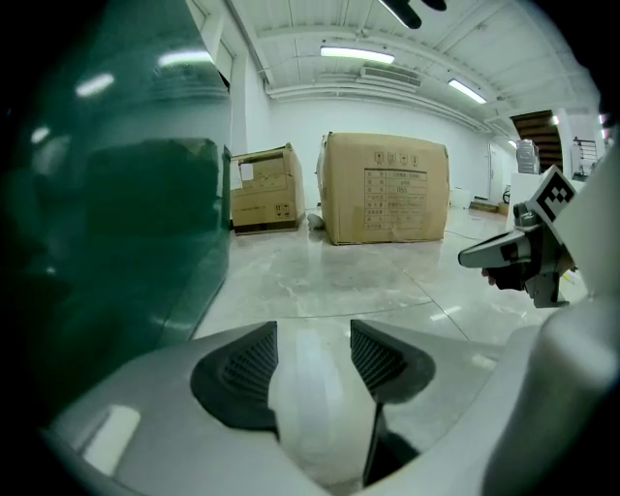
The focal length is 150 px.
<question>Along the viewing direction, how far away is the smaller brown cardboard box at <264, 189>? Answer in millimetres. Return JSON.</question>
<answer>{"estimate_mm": 845}</answer>
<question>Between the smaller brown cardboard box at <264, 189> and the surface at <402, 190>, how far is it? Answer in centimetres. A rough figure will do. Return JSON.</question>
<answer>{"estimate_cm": 75}</answer>
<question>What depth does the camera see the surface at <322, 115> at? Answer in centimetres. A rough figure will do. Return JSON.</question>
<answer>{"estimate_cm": 239}</answer>
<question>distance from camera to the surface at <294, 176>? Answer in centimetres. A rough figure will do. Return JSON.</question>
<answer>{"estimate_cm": 82}</answer>
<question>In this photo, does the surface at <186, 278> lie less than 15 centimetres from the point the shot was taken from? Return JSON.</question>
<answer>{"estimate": false}</answer>
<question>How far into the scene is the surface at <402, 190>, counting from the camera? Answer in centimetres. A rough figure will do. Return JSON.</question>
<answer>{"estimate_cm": 50}</answer>
